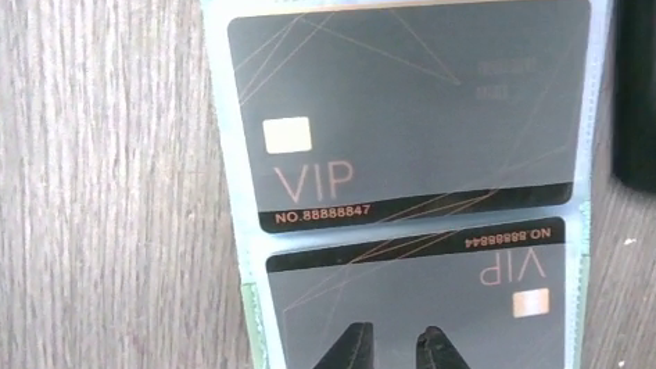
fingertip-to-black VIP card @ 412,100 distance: 0.06 m.
